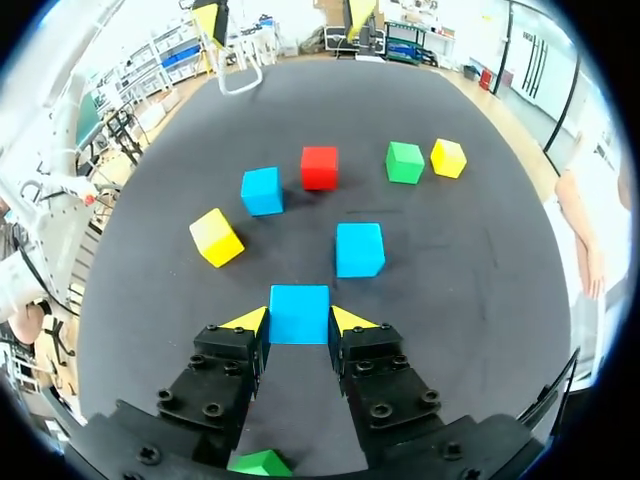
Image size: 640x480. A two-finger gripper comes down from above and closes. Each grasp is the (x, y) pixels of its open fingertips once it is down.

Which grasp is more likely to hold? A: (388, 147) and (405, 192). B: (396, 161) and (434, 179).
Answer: A

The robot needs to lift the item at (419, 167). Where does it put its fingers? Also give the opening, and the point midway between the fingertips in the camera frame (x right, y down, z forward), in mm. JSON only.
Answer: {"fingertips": [[377, 165], [425, 171]], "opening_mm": 53, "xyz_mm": [99, -66, 194]}

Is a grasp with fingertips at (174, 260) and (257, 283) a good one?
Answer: No

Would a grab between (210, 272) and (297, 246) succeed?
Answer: No

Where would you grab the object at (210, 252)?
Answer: [[197, 258], [247, 225]]

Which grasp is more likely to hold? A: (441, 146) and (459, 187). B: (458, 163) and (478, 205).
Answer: A

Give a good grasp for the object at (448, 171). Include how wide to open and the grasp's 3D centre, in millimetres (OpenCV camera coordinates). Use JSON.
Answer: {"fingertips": [[422, 158], [469, 176]], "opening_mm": 63, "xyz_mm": [158, -73, 191]}

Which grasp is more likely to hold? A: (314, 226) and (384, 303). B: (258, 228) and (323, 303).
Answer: A

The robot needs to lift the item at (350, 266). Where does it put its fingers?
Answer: [[321, 256], [390, 255]]

